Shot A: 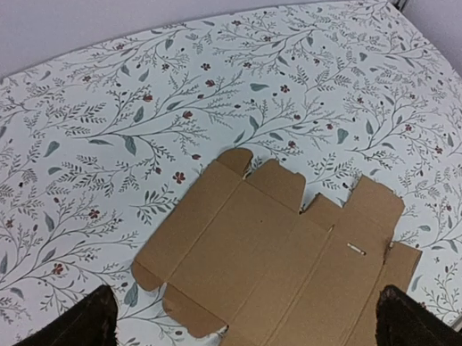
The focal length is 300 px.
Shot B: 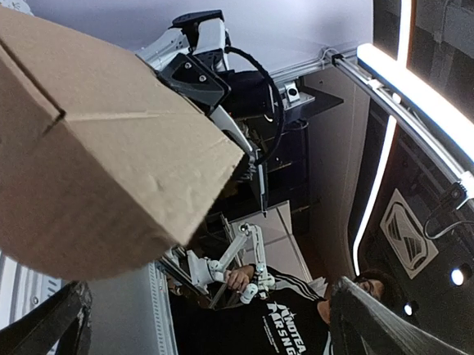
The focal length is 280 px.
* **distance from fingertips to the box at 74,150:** 7.1 centimeters
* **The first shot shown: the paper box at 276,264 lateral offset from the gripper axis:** 3.7 centimeters right
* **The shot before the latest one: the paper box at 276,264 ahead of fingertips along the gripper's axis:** 20.9 centimeters
